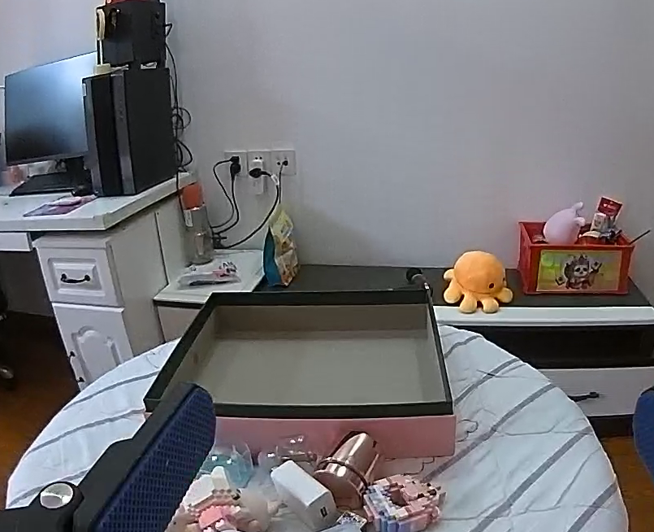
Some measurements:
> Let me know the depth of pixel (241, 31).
Approximately 1.49 m.
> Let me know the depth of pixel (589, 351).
Approximately 1.24 m.
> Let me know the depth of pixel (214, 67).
Approximately 1.56 m.
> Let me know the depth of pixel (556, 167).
Approximately 1.43 m.
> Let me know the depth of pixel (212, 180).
Approximately 1.68 m.
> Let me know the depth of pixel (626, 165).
Approximately 1.37 m.
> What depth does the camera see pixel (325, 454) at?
That's 0.41 m.
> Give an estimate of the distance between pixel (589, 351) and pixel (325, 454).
It comes to 1.10 m.
